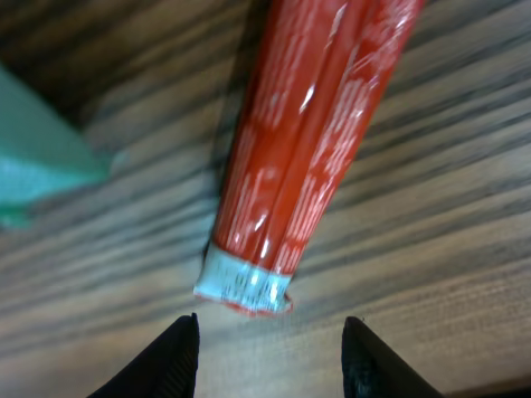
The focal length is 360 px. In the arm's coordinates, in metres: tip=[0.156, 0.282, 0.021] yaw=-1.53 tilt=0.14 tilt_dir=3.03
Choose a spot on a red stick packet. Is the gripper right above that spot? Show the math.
Red stick packet: at (333, 40)
Where the gripper would land: (270, 276)
Offset right in the picture ≈ 0.014 m
Offset up in the picture ≈ 0.067 m
Picture right, in the arm's axes = (cos(yaw), sin(yaw)) = (cos(-1.53), sin(-1.53)) = (0.041, -0.999)
Picture up, in the arm's axes = (-sin(yaw), cos(yaw)) = (0.999, 0.041)
Move = offset right × picture right + offset up × picture up = 0.014 × (0.041, -0.999) + 0.067 × (0.999, 0.041) = (0.068, -0.011) m
Goal = tip + move = (0.156, 0.282) + (0.068, -0.011) = (0.224, 0.271) m
Length of the move = √(0.068² + (-0.011)²) = 0.069 m
Lined up (within 0.02 m)? 0.069 ≥ 0.02, so no
